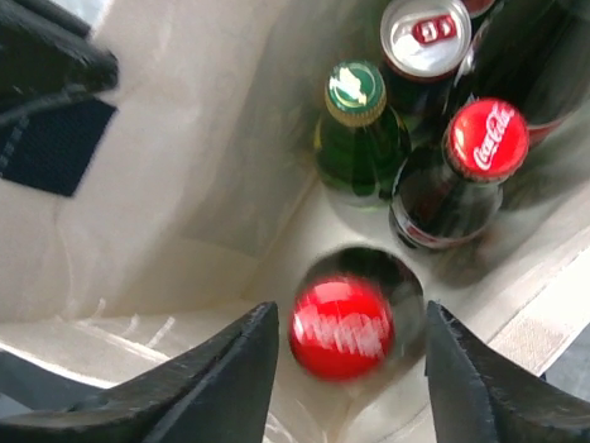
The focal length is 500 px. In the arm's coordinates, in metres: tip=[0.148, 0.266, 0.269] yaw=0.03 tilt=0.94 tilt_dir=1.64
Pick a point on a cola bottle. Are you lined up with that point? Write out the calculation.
Cola bottle: pixel (359, 308)
Spot straight below the gripper: (349, 317)
Offset right in the image ~ 0.004 m
Offset up in the image ~ 0.004 m
Image right, in the arm's axes = (cos(yaw), sin(yaw)) = (cos(0.03), sin(0.03)) = (1.000, 0.030)
Image up, in the arm's axes = (-sin(yaw), cos(yaw)) = (-0.030, 1.000)
Move = offset right * image right + offset up * image up = 0.004 * (1.000, 0.030) + 0.004 * (-0.030, 1.000) = (0.004, 0.004) m
Target = tip + move = (0.148, 0.266) + (0.004, 0.004) = (0.152, 0.270) m
Length of the move = sqrt(0.004**2 + 0.004**2) = 0.006 m
Lined up (within 0.02 m)? 0.006 < 0.02, so yes
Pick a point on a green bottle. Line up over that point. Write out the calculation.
Green bottle: pixel (361, 137)
Spot straight below the gripper: (349, 317)
Offset right in the image ~ -0.005 m, ignoring height (the point only appears right of the landing spot because of the viewpoint)
Offset up in the image ~ 0.089 m
Image right, in the arm's axes = (cos(yaw), sin(yaw)) = (cos(0.03), sin(0.03)) = (1.000, 0.030)
Image up, in the arm's axes = (-sin(yaw), cos(yaw)) = (-0.030, 1.000)
Move = offset right * image right + offset up * image up = -0.005 * (1.000, 0.030) + 0.089 * (-0.030, 1.000) = (-0.008, 0.089) m
Target = tip + move = (0.148, 0.266) + (-0.008, 0.089) = (0.140, 0.355) m
Length of the move = sqrt((-0.008)**2 + 0.089**2) = 0.089 m
Lined up before the move (within 0.02 m)? 0.089 >= 0.02, so no
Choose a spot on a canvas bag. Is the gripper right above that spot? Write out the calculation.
Canvas bag: pixel (198, 217)
Spot straight below the gripper: (349, 317)
Offset right in the image ~ -0.089 m
Offset up in the image ~ 0.046 m
Image right, in the arm's axes = (cos(yaw), sin(yaw)) = (cos(0.03), sin(0.03)) = (1.000, 0.030)
Image up, in the arm's axes = (-sin(yaw), cos(yaw)) = (-0.030, 1.000)
Move = offset right * image right + offset up * image up = -0.089 * (1.000, 0.030) + 0.046 * (-0.030, 1.000) = (-0.090, 0.043) m
Target = tip + move = (0.148, 0.266) + (-0.090, 0.043) = (0.058, 0.309) m
Length of the move = sqrt((-0.090)**2 + 0.043**2) = 0.100 m
Lined up (within 0.02 m)? 0.100 >= 0.02, so no
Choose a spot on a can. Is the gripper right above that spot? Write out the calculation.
Can: pixel (426, 24)
Spot straight below the gripper: (349, 317)
Offset right in the image ~ 0.031 m
Offset up in the image ~ 0.157 m
Image right, in the arm's axes = (cos(yaw), sin(yaw)) = (cos(0.03), sin(0.03)) = (1.000, 0.030)
Image up, in the arm's axes = (-sin(yaw), cos(yaw)) = (-0.030, 1.000)
Move = offset right * image right + offset up * image up = 0.031 * (1.000, 0.030) + 0.157 * (-0.030, 1.000) = (0.026, 0.158) m
Target = tip + move = (0.148, 0.266) + (0.026, 0.158) = (0.174, 0.424) m
Length of the move = sqrt(0.026**2 + 0.158**2) = 0.160 m
Lined up (within 0.02 m)? 0.160 >= 0.02, so no
